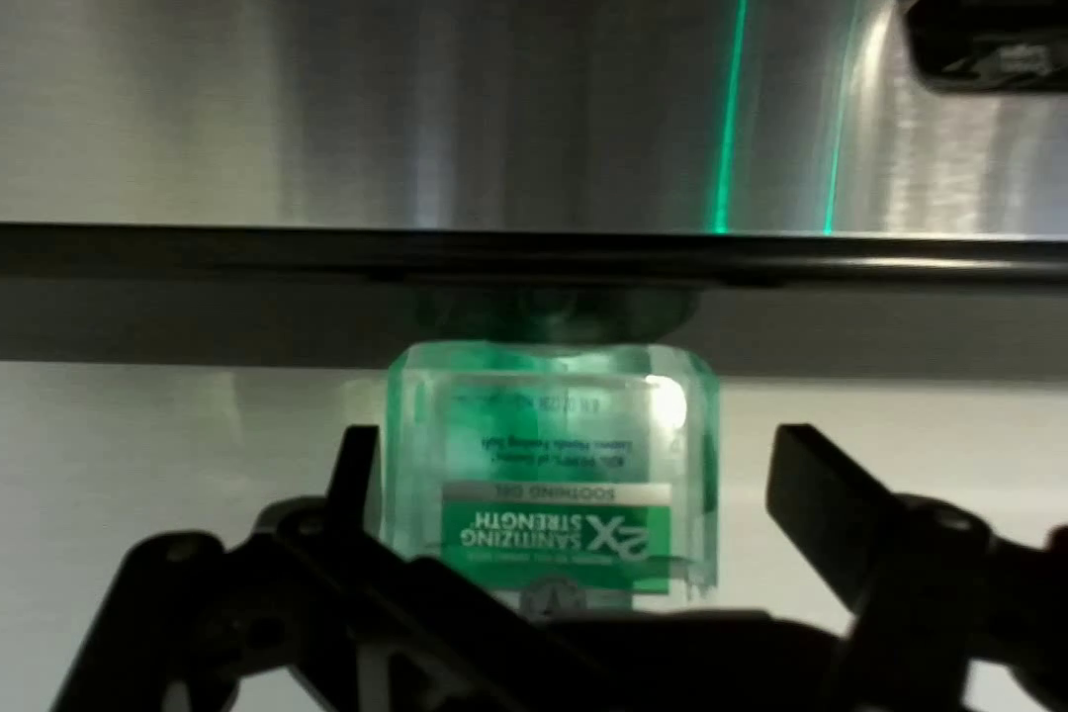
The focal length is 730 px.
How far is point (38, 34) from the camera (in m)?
0.15
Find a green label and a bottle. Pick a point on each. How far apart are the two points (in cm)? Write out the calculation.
Green label: pixel (581, 532), depth ≈ 14.4 cm
Bottle: pixel (551, 473), depth ≈ 14.7 cm
Offset across the image ≈ 1.3 cm
Depth offset = 14.7 − 14.4 = 0.3 cm
Straight-line distance = √(offset across the image² + depth offset²) = √(1.3² + 0.3²) = 1.3 cm
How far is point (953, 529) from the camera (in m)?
0.11
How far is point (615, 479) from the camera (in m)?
0.15
